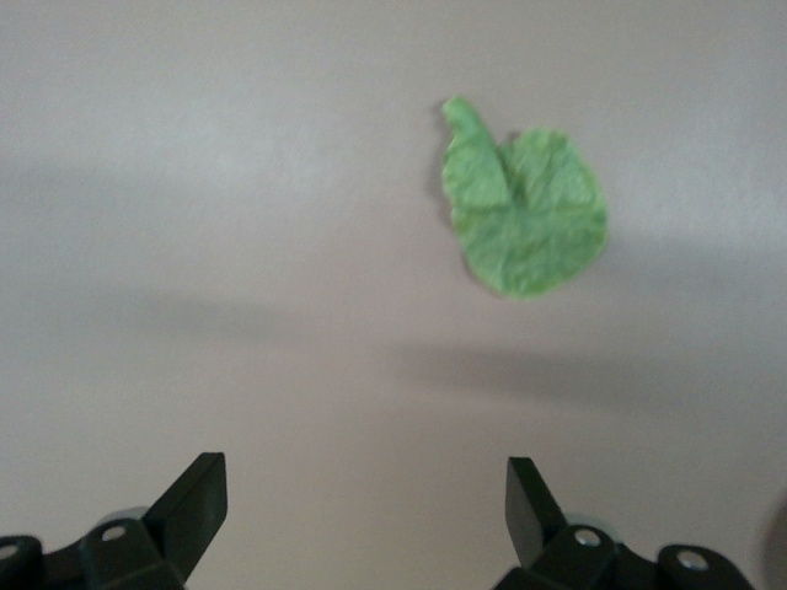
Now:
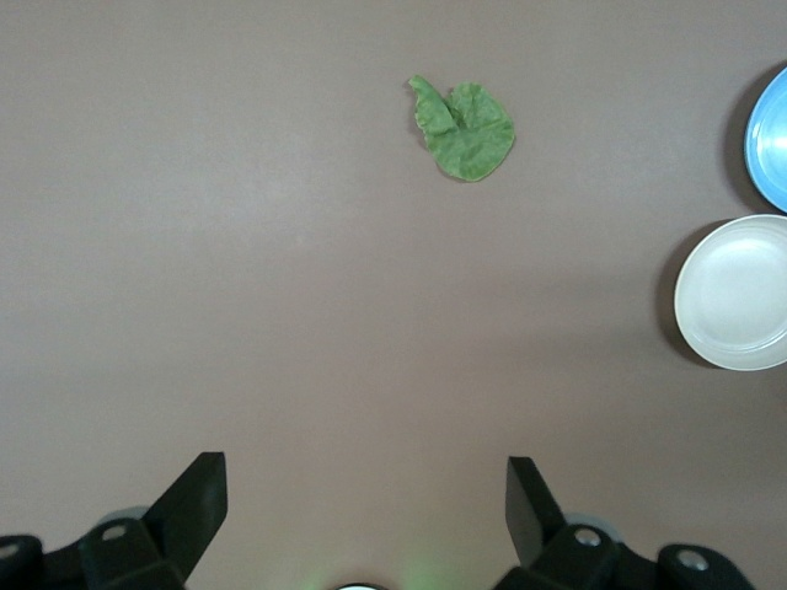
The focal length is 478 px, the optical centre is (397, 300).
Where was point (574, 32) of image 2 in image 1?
[759, 74]
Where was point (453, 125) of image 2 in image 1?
[505, 200]
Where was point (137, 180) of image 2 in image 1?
out of view
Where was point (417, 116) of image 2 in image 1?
[446, 170]
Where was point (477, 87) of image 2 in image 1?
[562, 140]
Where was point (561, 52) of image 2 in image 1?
[724, 105]
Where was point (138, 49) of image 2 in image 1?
out of view
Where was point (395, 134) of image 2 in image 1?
[401, 192]
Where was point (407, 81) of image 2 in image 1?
[441, 104]
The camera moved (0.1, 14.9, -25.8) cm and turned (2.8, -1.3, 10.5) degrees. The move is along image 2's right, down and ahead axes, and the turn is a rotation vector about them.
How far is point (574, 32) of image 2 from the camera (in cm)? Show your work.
Same point in image 1: (759, 74)
Lens distortion: small
Without the rotation = (759, 74) rotated by (-2.8, 1.3, -10.5) degrees = (722, 36)
Disparity in x = 722 − 574 = 148 px
Pixels from centre = 722 − 397 = 325 px
Depth = (focal length × move right − pixels from centre × move ahead) / disparity = (478 × 0.1 − 325 × (-25.8)) / 148 = (47.8 − (-8385)) / 148 = 8432.8 / 148 = 57.0 cm
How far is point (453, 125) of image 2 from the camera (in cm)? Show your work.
Same point in image 1: (505, 200)
Lens distortion: small
Without the rotation = (505, 200) rotated by (-2.8, 1.3, -10.5) degrees = (497, 205)
Disparity in y = 205 − 125 = 80 px
Pixels from centre = 205 − 300 = -95 px
Depth = (focal length × move down − pixels from centre × move ahead) / disparity = (478 × 14.9 − (-95) × (-25.8)) / 80 = (7122.2 − 2451) / 80 = 4671.2 / 80 = 58.4 cm
